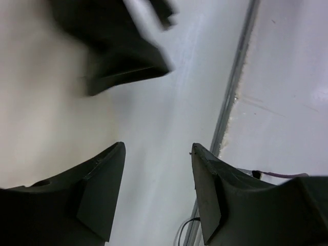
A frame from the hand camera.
Q1. How far forward of the tool tip is the pillow near x=41, y=113, along the tool axis in inches? Leave out the unit.
A1. 3.6

Q2. Work out how far left or right the pillow near x=41, y=113 is from the claw. (in inches)
A2. 6.0 to the left

